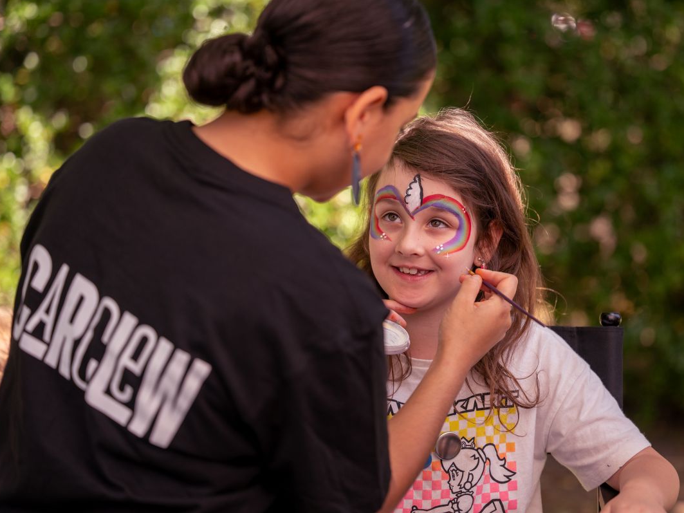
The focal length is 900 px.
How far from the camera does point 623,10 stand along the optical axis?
4.66 m

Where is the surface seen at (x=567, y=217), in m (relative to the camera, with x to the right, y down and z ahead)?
(1.19, -0.21, 4.74)

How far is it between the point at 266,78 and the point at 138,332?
41 centimetres

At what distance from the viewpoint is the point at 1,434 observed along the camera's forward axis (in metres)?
1.41

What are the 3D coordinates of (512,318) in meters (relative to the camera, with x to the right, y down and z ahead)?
(0.40, 0.15, 2.12)

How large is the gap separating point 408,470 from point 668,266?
11.7 ft

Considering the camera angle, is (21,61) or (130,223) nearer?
(130,223)

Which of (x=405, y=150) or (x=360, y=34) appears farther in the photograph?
(x=405, y=150)

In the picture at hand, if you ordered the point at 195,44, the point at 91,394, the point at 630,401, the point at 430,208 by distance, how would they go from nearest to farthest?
the point at 91,394, the point at 430,208, the point at 195,44, the point at 630,401

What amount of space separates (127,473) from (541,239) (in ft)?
12.7

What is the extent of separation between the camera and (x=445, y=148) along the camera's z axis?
6.83 feet

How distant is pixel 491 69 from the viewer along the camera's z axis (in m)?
4.71

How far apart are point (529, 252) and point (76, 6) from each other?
2.76 m

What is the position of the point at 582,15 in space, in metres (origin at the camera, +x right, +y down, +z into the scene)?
(1.25, -1.25, 4.64)

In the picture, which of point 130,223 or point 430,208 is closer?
point 130,223

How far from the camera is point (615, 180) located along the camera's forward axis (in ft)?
15.3

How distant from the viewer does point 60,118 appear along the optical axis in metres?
4.26

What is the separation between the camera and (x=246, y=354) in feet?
4.04

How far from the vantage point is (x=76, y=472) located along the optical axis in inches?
49.5

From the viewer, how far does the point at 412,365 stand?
6.89ft

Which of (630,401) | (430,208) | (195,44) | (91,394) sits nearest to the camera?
(91,394)

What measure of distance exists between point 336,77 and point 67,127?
3273 mm

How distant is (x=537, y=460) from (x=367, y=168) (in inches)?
39.1
